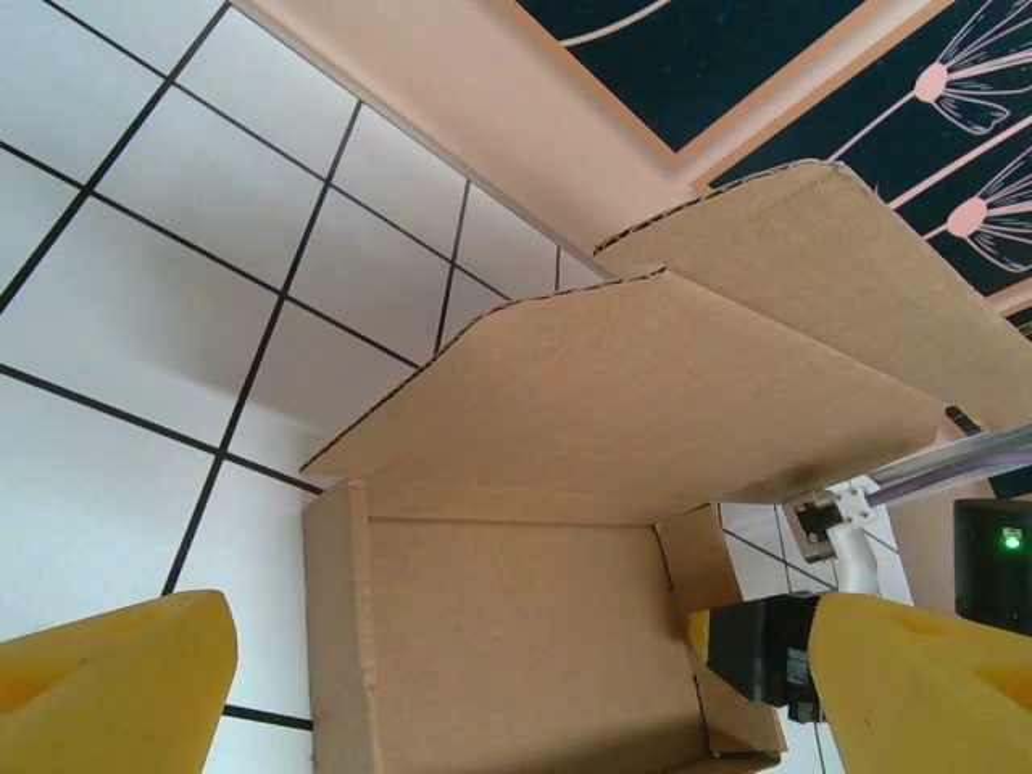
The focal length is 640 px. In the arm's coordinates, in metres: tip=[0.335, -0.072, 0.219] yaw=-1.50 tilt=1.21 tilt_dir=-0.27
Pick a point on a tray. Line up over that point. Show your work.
Tray: at (532, 629)
Going straight down, the gripper lands at: (125, 747)
Gap right in the picture ≈ 0.191 m
Gap up in the picture ≈ 0.073 m
Picture right, in the arm's axes = (cos(yaw), sin(yaw)) = (cos(-1.50), sin(-1.50)) = (0.071, -0.997)
Picture up, in the arm's axes = (-sin(yaw), cos(yaw)) = (0.997, 0.071)
Move = gap right × picture right + gap up × picture up = 0.191 × (0.071, -0.997) + 0.073 × (0.997, 0.071) = (0.086, -0.185) m
New position = tip + move = (0.335, -0.072) + (0.086, -0.185) = (0.421, -0.257) m
Distance to move = √(0.086² + (-0.185)²) = 0.204 m
Lined up before moving (within 0.02 m)? 0.204 ≥ 0.02, so no
